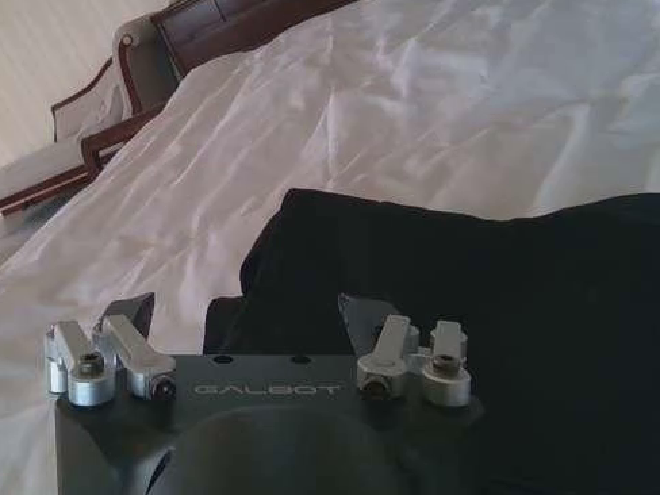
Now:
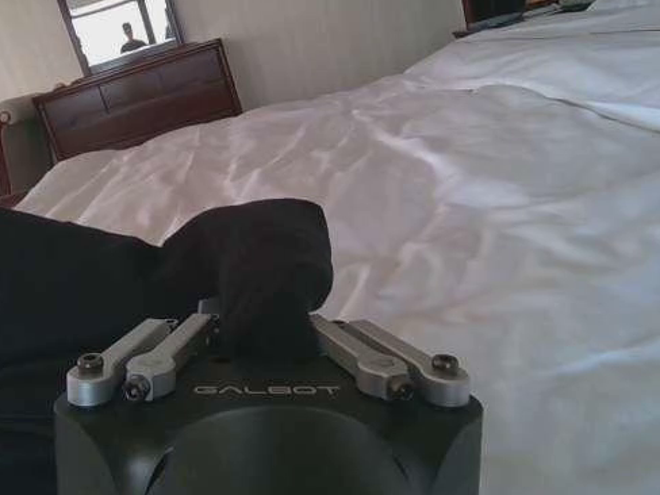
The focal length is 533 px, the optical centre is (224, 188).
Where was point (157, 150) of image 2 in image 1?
[290, 43]
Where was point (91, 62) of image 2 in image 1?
out of view
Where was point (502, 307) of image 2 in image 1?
out of view
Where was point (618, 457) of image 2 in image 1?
out of view
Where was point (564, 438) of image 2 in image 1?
out of view
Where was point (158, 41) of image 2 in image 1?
out of view
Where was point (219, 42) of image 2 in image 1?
out of view
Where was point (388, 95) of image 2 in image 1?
out of view
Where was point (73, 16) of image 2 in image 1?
out of view
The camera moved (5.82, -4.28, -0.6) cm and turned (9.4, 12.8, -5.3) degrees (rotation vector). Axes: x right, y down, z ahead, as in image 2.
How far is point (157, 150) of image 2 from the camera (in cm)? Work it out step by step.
Same point in image 1: (290, 43)
Lens distortion: small
With the camera's turn undone = (290, 43) rotated by (-9.4, -12.8, 5.3) degrees = (179, 135)
Disparity in x = 179 − 157 = 22 px
Pixels from centre = 179 − 224 = -45 px
Depth = (focal length × move right − pixels from centre × move ahead) / disparity = (533 × 5.82 − (-45) × (-0.6)) / 22 = (3102.06 − 27) / 22 = 3075.06 / 22 = 139.8 cm
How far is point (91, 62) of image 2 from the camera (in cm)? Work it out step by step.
Same point in image 1: out of view, so can't triangulate
Estimated depth ≈ 347.6 cm
